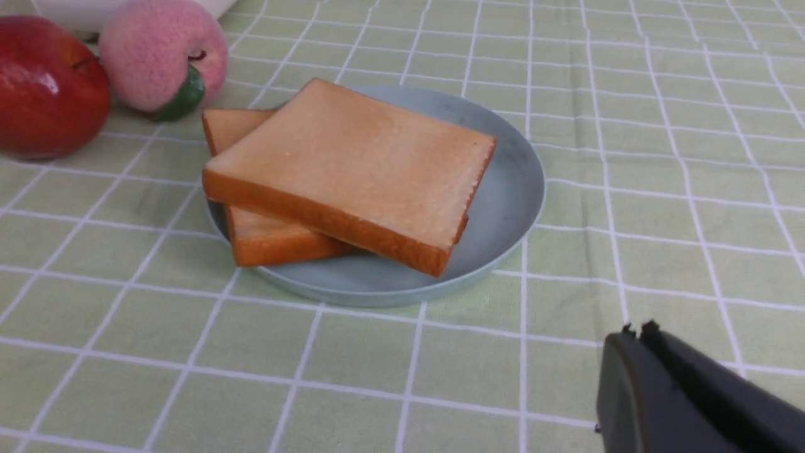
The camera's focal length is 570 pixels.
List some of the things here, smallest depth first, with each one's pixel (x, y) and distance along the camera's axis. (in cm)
- bread slice: [256, 240], 25.7 cm
- bread slice: [395, 183], 28.0 cm
- red apple: [55, 95], 31.9 cm
- gray plate: [509, 201], 32.7 cm
- pink peach: [146, 48], 34.1 cm

